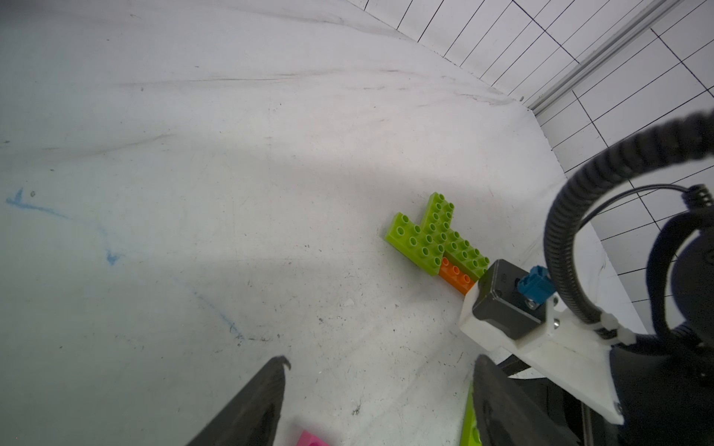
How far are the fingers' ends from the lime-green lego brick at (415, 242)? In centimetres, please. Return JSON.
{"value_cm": 15.7}

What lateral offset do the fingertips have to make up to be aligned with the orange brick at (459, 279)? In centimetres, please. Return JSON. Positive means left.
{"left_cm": -10.2}

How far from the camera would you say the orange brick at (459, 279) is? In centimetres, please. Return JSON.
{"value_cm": 27.2}

